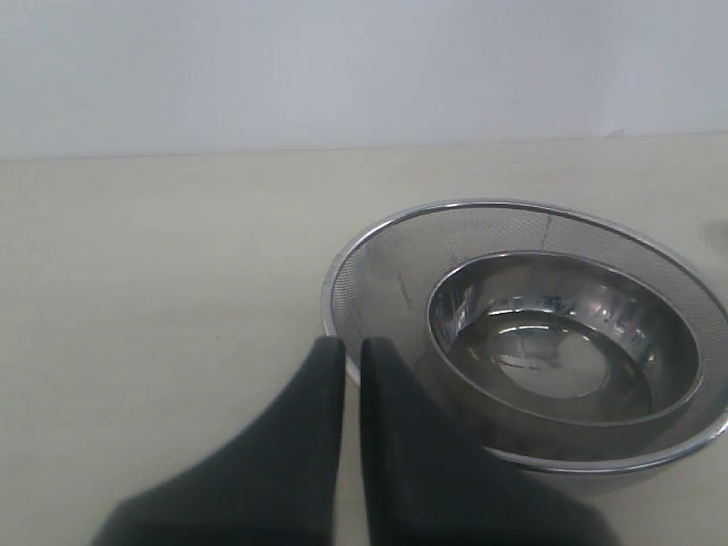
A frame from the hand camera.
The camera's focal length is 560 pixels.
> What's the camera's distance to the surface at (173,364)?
The surface at (173,364) sits about 38.0 centimetres away.
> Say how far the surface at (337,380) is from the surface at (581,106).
Around 67.7 centimetres, point to point.
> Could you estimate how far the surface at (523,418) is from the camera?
25.8 centimetres.
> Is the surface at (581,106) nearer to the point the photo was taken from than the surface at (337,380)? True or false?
False
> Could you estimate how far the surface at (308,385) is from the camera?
I'd say 9.2 centimetres.
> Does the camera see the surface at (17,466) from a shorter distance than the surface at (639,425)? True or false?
False
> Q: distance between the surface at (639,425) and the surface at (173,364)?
The distance is about 28.2 centimetres.
